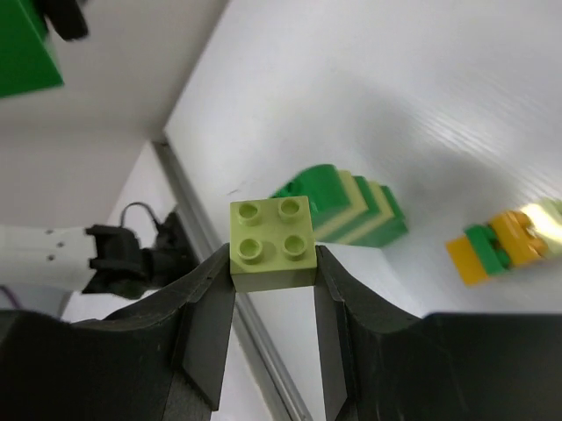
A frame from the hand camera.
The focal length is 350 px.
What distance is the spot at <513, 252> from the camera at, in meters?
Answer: Approximately 0.198 m.
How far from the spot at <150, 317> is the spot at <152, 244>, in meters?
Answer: approx 0.585 m
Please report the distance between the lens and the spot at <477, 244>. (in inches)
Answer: Depth: 8.2 in.
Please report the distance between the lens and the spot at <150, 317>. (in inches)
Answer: Depth: 2.8 in.
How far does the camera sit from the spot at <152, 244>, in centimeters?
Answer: I'd say 61.4 cm.
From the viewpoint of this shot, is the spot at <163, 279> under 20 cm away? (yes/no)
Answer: no
